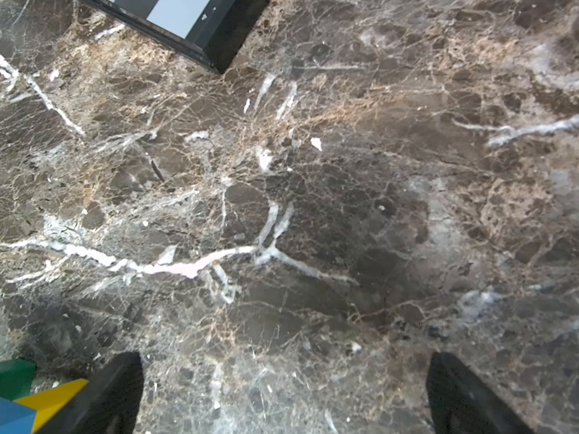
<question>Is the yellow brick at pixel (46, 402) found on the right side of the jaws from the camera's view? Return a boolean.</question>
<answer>false</answer>
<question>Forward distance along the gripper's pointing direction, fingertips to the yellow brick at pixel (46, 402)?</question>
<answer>The yellow brick at pixel (46, 402) is 3.7 cm ahead.</answer>
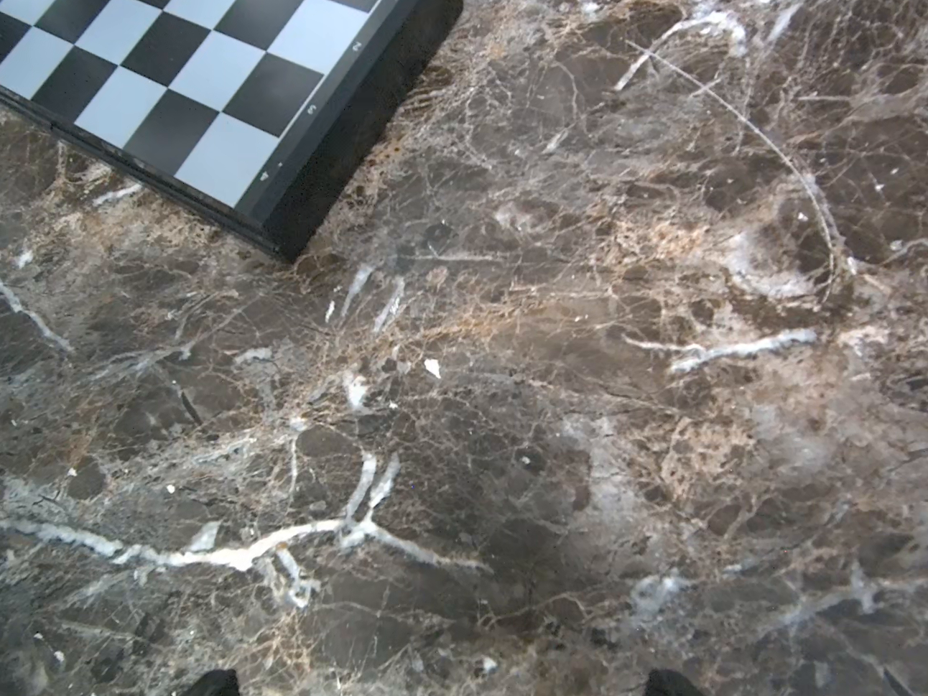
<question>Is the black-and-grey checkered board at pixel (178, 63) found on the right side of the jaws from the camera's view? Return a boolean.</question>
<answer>false</answer>
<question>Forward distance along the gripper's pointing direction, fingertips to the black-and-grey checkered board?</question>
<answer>The black-and-grey checkered board is 18.7 cm ahead.</answer>
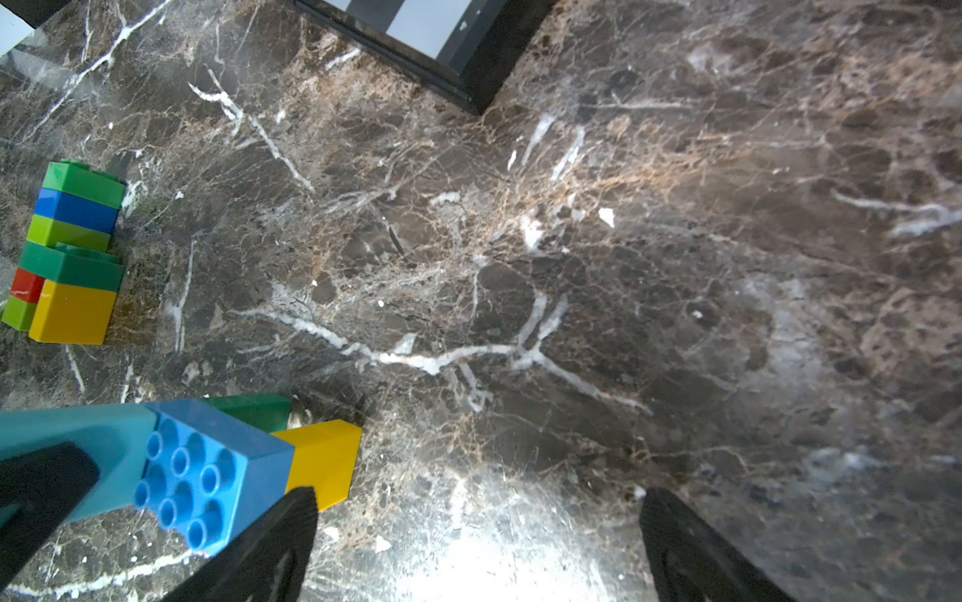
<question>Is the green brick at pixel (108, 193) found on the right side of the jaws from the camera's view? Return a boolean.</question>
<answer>false</answer>
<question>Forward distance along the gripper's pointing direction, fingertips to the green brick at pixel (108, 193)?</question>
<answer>The green brick at pixel (108, 193) is 20.8 cm ahead.</answer>
